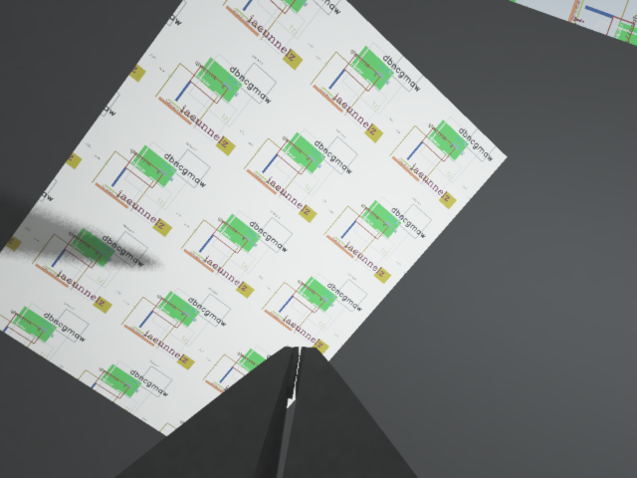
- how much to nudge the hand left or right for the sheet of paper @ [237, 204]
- left by 1.8 in
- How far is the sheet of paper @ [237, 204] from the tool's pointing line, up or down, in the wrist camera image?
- up by 2.6 in
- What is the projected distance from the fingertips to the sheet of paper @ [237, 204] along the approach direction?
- approximately 2.4 in
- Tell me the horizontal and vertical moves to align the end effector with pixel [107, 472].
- left by 5.7 in, down by 4.9 in
